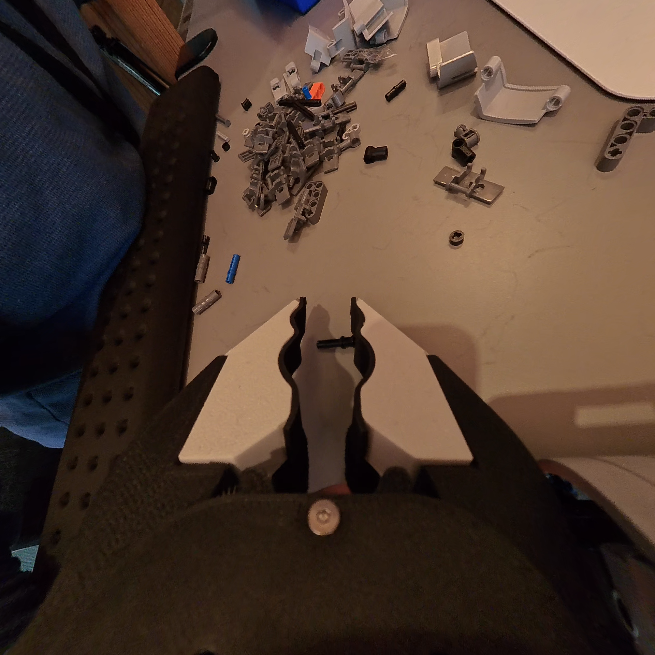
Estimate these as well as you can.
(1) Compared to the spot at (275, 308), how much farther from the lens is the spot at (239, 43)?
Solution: 0.146 m
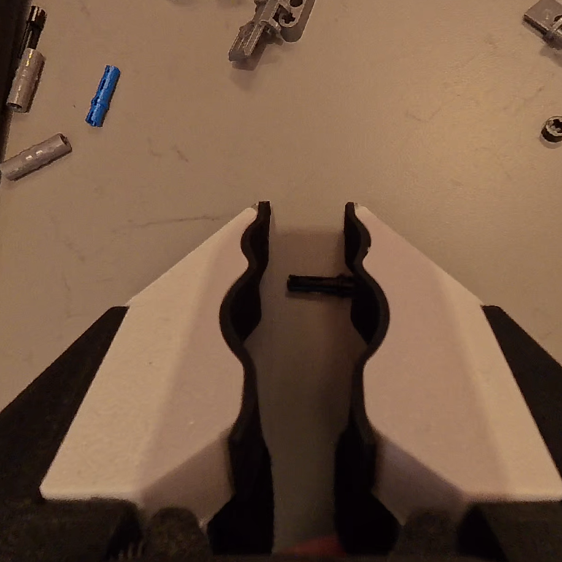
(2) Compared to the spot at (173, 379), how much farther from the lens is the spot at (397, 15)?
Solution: 0.093 m
